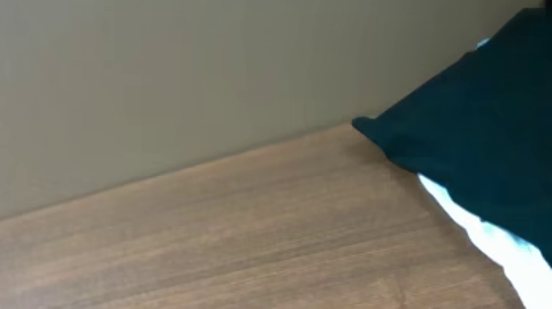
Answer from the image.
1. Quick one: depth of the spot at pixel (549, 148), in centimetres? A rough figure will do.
39
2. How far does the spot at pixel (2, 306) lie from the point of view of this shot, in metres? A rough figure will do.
0.48
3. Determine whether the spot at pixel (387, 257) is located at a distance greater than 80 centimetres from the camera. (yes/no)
no
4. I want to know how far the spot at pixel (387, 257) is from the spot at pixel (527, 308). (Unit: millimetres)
108
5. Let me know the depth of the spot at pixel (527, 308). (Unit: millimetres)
308
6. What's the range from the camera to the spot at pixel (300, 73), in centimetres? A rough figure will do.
60
